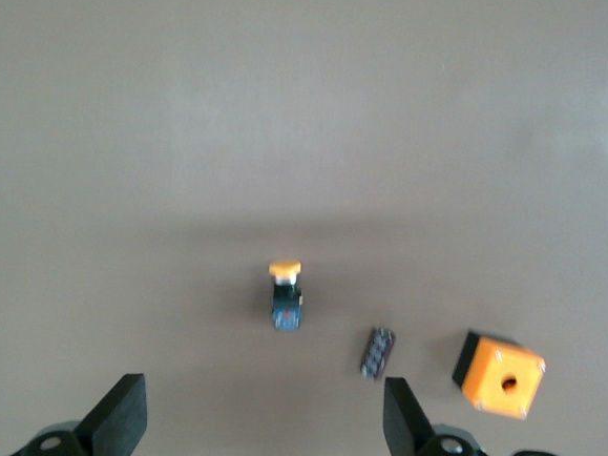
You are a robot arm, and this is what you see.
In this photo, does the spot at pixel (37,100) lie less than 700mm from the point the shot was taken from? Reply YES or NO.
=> YES
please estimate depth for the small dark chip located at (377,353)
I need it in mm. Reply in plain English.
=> I'd estimate 517mm.
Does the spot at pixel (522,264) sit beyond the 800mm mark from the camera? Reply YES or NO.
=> NO
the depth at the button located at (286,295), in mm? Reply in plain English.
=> The camera is 495mm from the button located at (286,295).
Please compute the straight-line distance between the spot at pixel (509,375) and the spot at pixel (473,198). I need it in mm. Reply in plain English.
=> I get 225mm.
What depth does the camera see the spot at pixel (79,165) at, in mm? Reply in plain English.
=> Depth: 473mm.
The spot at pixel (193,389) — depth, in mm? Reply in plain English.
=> The depth is 527mm.
